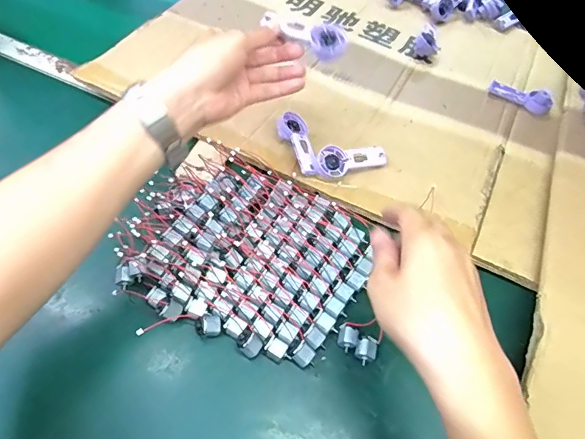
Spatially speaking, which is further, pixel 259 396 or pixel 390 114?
pixel 390 114

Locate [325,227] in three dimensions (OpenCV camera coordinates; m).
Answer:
(0.038, 0.009, 0.493)

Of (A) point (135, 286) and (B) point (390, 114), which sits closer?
(A) point (135, 286)

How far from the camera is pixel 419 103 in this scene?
63.9 cm

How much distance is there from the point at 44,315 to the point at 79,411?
4.11 inches

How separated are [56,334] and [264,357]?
21.2cm

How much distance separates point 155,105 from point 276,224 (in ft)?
0.621

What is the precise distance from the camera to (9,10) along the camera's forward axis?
825 millimetres

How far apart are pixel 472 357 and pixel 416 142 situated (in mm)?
385

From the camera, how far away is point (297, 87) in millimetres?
455

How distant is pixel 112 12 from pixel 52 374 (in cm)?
77.0

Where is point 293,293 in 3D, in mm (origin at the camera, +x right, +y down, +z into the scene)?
(1, 78, 446)

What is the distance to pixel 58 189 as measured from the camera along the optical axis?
336mm

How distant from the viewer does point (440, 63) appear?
0.703 m

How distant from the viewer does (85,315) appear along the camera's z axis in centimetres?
44.4

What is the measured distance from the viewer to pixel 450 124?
2.003 feet

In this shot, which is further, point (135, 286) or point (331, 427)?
point (135, 286)

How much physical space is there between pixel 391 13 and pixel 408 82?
0.193 m

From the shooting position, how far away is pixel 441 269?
28.3 cm

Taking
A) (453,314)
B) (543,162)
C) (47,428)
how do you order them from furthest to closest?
1. (543,162)
2. (47,428)
3. (453,314)

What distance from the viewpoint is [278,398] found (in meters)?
0.404

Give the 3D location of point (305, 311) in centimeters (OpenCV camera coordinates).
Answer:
(1.3, 9.4, 43.6)

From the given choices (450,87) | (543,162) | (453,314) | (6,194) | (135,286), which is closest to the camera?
(453,314)
